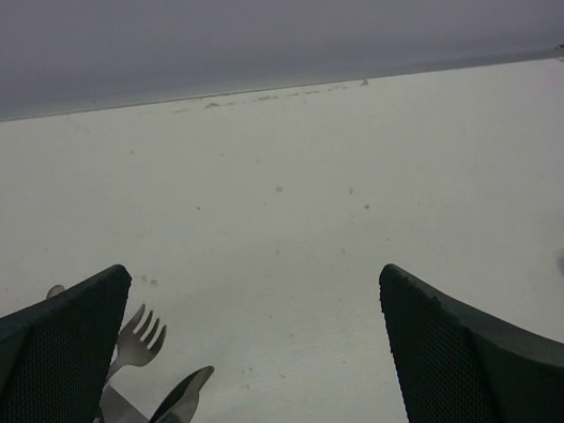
How far from the camera would you say the knife seen at (171, 406) is? Reply in plain English. 10.0 inches or so.
Which has the larger distance to the camera, the surface at (341, 410) or the fork seen at (138, 340)? Reply in plain English. The surface at (341, 410), it's more distant.
Say the depth of the surface at (173, 141). Reply in plain English. It's roughly 20.0 inches from the lens.
